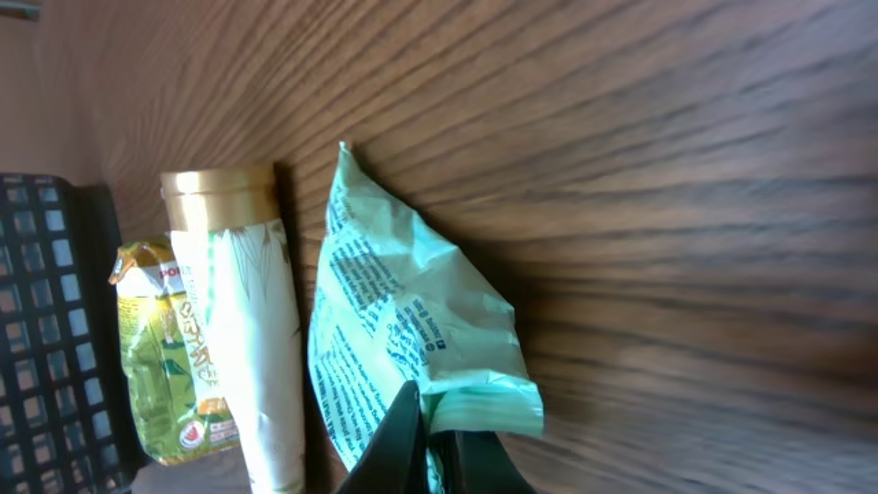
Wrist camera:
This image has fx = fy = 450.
Query: 3 inches forward along the gripper axis — would that still leave it short of the green packet at pixel (184, 423)?
Result: Yep
Query: How far do I shift left or right to line up with the green packet at pixel (184, 423)? Tell me briefly.
Result: 5.9 inches left or so.
